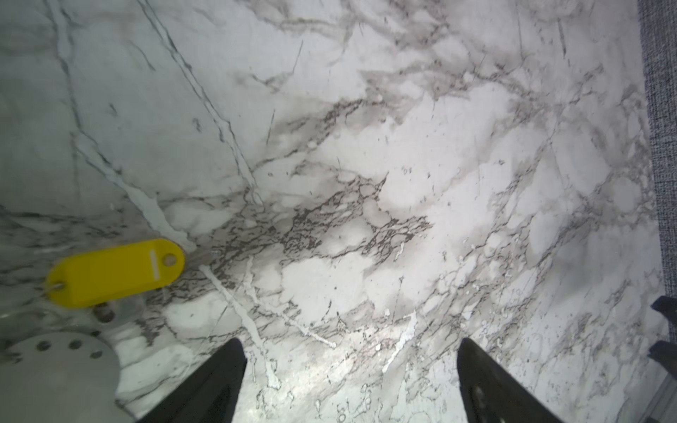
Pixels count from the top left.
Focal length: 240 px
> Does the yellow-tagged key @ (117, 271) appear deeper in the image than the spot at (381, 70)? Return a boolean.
False
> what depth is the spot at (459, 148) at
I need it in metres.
0.214 m
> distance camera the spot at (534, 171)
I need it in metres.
0.265 m
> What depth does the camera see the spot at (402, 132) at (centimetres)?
18.7 cm
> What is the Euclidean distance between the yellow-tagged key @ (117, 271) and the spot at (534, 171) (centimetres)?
35.8 cm
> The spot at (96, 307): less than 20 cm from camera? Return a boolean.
True
